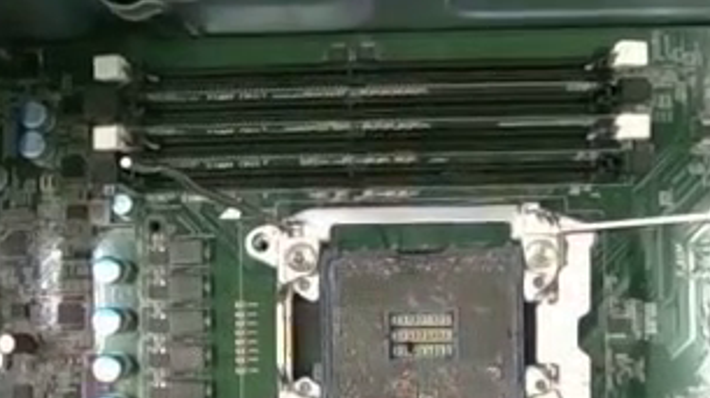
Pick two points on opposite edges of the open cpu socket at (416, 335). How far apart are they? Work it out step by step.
Physical span ~ 8.7 cm
Edge pixels: (278, 335), (578, 335)
Span in the image = 578 - 278 = 300 px
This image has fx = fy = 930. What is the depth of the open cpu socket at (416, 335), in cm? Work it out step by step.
Depth = focal length * physical span / span in the image = 930 * 8.7 / 300 = 27.0 cm
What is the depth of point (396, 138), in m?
0.27
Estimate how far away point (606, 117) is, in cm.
26.4
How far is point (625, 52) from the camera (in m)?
0.26
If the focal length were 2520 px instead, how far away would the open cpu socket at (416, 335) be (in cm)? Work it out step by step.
Depth = focal length * physical span / span in the image = 2520 * 8.7 / 300 = 73.1 cm
